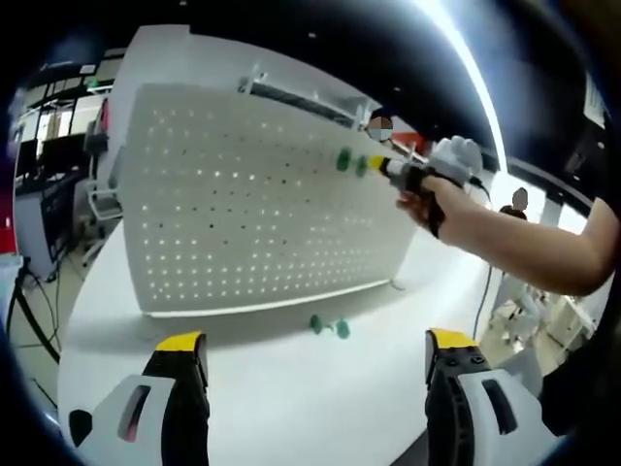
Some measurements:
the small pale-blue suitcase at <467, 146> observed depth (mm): no small pale-blue suitcase in view
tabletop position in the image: <291, 398>
